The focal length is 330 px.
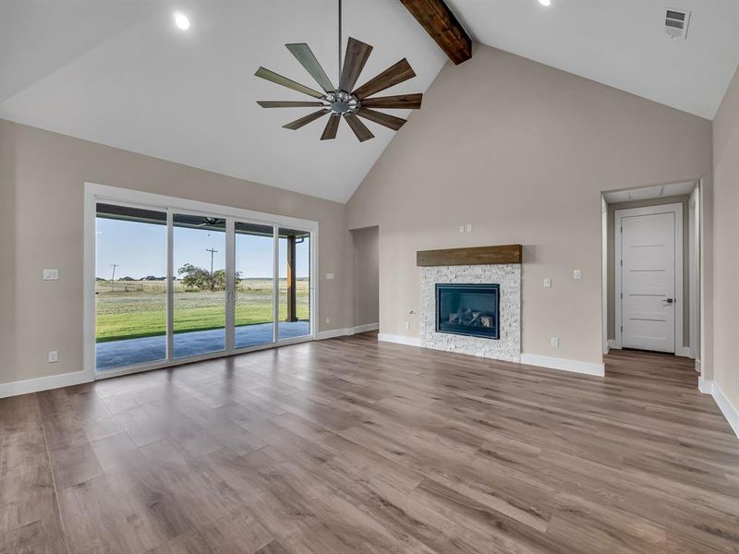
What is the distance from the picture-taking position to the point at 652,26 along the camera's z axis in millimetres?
2826

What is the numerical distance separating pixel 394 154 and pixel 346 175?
1.07 metres

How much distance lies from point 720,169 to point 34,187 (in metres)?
7.40

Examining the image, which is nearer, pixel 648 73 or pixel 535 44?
pixel 648 73

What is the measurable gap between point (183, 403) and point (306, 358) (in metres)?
2.12

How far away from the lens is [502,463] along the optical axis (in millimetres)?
2307

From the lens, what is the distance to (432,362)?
5094 millimetres

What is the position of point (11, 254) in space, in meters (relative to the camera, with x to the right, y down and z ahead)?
(-4.00, -0.25, 3.71)

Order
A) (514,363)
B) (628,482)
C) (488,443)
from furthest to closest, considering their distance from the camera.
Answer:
(514,363) > (488,443) > (628,482)

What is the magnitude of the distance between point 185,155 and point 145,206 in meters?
0.94

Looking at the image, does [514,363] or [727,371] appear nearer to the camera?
[727,371]

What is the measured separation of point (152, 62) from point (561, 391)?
5.93 meters

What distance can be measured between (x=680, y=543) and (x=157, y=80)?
588cm

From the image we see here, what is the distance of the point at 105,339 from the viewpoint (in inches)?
228

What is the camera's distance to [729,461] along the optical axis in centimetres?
231

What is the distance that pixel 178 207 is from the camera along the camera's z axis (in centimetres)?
502

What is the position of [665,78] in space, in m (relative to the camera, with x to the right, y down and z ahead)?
(3.02, -2.03, 3.39)

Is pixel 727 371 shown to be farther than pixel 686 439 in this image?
Yes

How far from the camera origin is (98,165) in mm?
4285

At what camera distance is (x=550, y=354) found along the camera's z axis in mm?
4773

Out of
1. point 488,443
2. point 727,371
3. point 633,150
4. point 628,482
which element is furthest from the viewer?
point 633,150

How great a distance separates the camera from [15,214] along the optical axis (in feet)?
12.3

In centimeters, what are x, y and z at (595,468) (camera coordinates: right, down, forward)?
(151, 129, 223)
